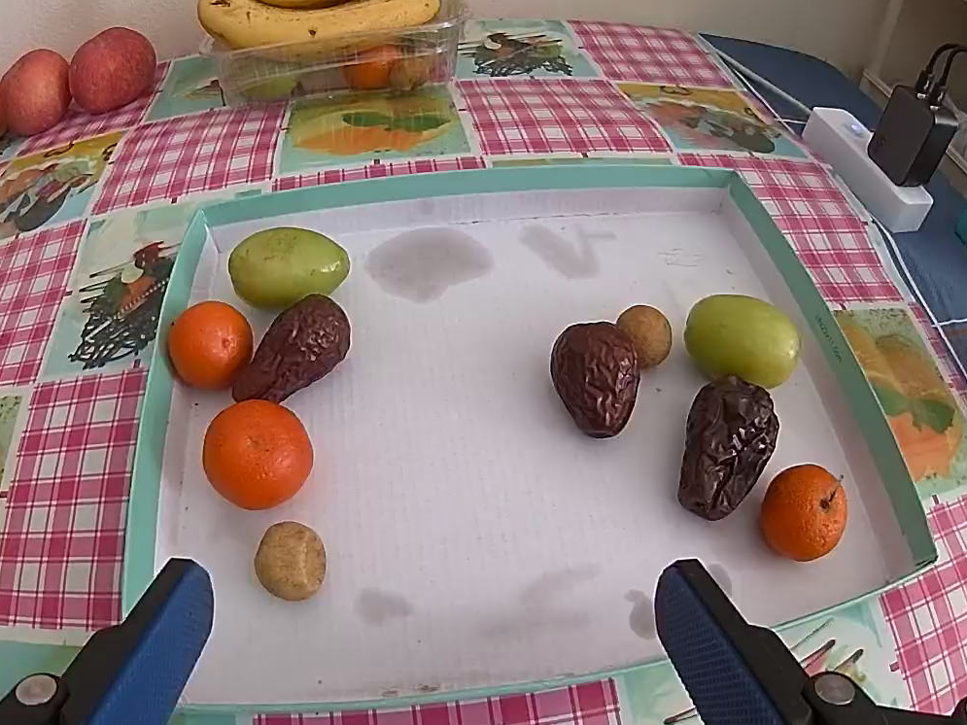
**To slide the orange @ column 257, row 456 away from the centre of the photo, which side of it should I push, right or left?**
right

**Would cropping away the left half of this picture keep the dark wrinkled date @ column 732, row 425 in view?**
yes

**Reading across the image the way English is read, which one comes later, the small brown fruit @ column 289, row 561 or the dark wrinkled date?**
the dark wrinkled date

